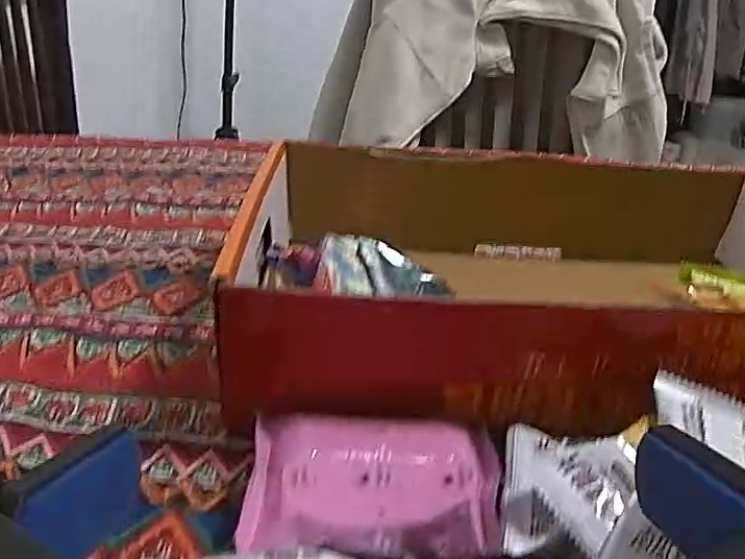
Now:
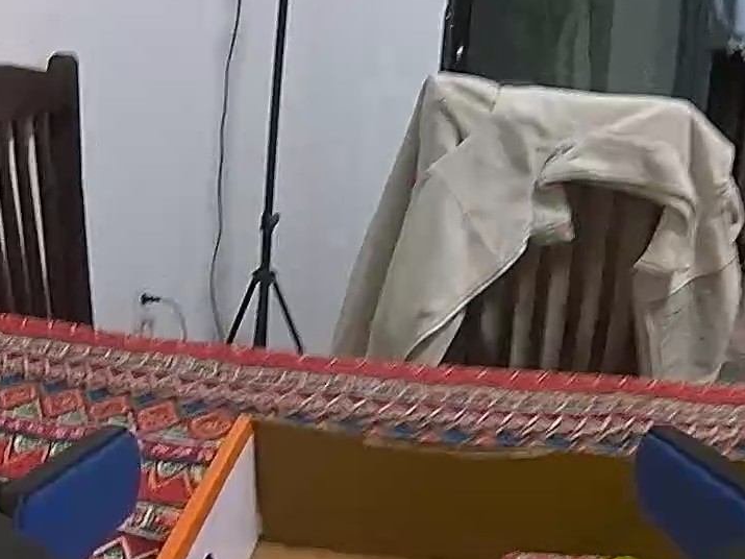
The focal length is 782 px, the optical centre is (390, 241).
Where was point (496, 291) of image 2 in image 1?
[446, 120]
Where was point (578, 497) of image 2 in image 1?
[530, 194]
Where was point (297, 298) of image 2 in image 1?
hidden
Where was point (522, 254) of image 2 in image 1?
[468, 86]
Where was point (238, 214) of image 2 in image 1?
[200, 75]
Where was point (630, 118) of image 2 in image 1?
out of view
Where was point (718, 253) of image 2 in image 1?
[645, 83]
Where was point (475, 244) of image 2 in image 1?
[426, 78]
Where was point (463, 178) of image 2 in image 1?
[413, 20]
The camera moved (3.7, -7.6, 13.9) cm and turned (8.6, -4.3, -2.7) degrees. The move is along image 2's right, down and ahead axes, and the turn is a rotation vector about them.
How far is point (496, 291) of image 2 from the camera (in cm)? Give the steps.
Same point in image 1: (446, 120)
Lens distortion: small
With the camera's turn undone = (446, 120) rotated by (-8.6, 4.3, 2.7) degrees = (507, 242)
Disparity in y = 242 - 291 = -49 px
Pixels from centre = 242 - 241 = 1 px
Depth = (focal length × move down - pixels from centre × move ahead) / disparity = (782 × (-7.6) - 1 × 13.9) / (-49) = (-5943.2 - 13.9) / (-49) = -5957.1 / (-49) = 121.6 cm
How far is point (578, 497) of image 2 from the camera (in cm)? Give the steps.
Same point in image 1: (530, 194)
Lens distortion: too large to triangulate
Depth by eye ≈ 36.3 cm
